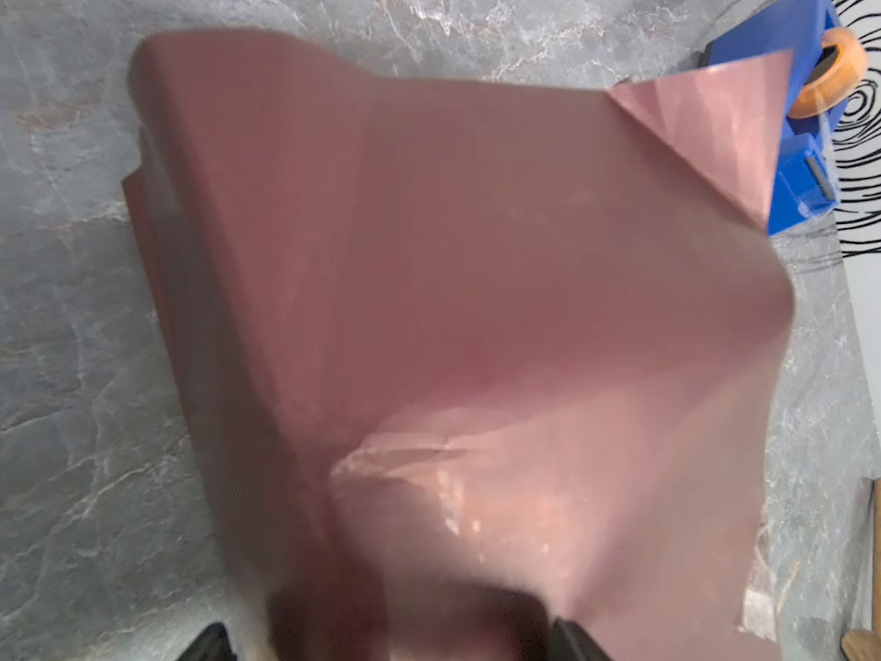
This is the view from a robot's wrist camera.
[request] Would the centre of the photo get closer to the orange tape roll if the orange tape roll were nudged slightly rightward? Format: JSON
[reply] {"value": "no"}
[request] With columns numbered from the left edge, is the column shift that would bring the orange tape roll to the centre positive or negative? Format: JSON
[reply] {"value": "negative"}
